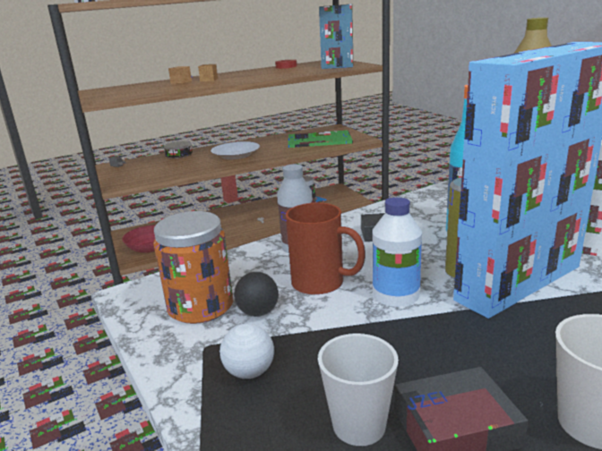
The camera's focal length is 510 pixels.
Between the cup at (601, 393) and the spot at pixel (412, 245), the nearer to the camera turns out to be the cup at (601, 393).
From the viewpoint of this photo, the ball at (256, 293) is 619 mm away.
As far as I can tell, the jar at (193, 267) is 606 mm from the camera.
In camera coordinates, the mug at (319, 248) has a depth of 663 mm.
The photo places the spot at pixel (55, 25) at a depth of 1108 mm.
The camera is separated from the spot at pixel (447, 386) by 474 mm.
In the comparison between the spot at pixel (442, 297) and the spot at pixel (310, 376), the closer to the camera is the spot at pixel (310, 376).
Measured point to point, the mug at (319, 248) and the cup at (601, 393) are 345 mm apart.
